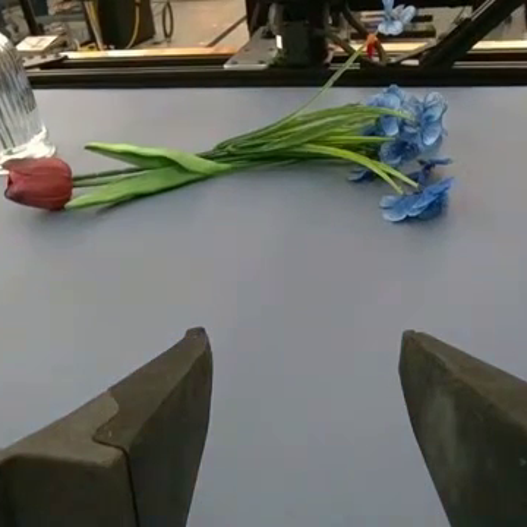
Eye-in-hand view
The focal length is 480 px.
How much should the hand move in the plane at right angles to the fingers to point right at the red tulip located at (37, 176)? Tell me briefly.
Translate 16.5 cm to the left and 0.4 cm up.

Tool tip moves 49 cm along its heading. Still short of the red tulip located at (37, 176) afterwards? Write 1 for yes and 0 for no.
0

